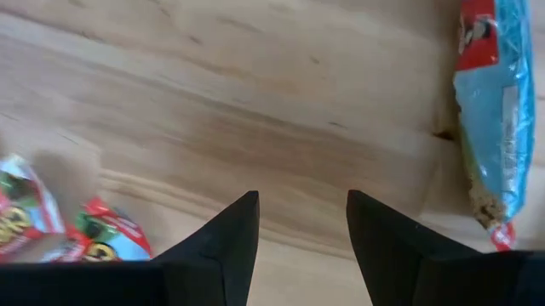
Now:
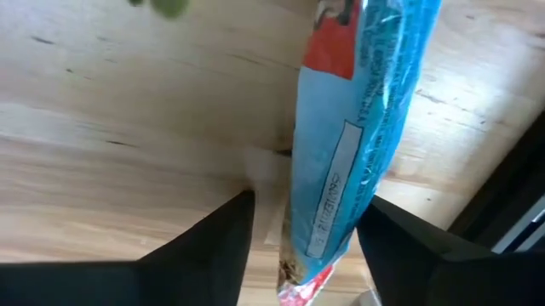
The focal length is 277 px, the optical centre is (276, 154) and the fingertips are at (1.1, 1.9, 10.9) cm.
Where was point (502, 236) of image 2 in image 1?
out of view
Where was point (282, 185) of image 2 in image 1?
[435, 161]
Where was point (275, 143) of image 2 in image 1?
[432, 126]
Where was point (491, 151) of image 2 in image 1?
out of view
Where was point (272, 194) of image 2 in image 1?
[429, 168]
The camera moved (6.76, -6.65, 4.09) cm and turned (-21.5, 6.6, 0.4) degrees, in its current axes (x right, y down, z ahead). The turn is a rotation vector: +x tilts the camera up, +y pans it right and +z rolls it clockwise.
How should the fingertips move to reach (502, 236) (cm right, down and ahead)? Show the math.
Match in image 1: out of view, so can't triangulate
Depth ≈ 11.8 cm
Right of the camera ≈ 9.8 cm
Down from the camera ≈ 3.6 cm
From the fingertips = (right, down, depth) - fingertips = (9.8, 3.6, 11.8) - (1.1, 1.9, 10.9) = (8.7, 1.7, 0.9) cm
Would the fingertips close on that exact spot? no
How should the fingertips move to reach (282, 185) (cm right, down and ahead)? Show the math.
Match in image 1: (435, 161)
Lens distortion: small
With the camera's turn undone = (435, 161) rotated by (21.5, -6.6, -0.4) degrees = (403, 55)
Disparity in y = 55 - 185 = -130 px
Pixels from centre = 55 - 154 = -99 px
Depth = (focal length · move down - pixels from centre · move ahead) / disparity = (277 · (-6.65) - (-99) · 4.09) / (-130) = (-1842.05 - (-404.91)) / (-130) = -1437.14 / (-130) = 11.1 cm
Right of the camera = (x - centre x) · depth / focal length = (282 - 276) · 11.1 / 277 = 0.2 cm
Down from the camera = (y - centre y) · depth / focal length = (185 - 154) · 11.1 / 277 = 1.2 cm
From the fingertips = (right, down, depth) - fingertips = (0.2, 1.2, 11.1) - (1.1, 1.9, 10.9) = (-0.9, -0.7, 0.2) cm
Would the fingertips close on that exact spot? yes
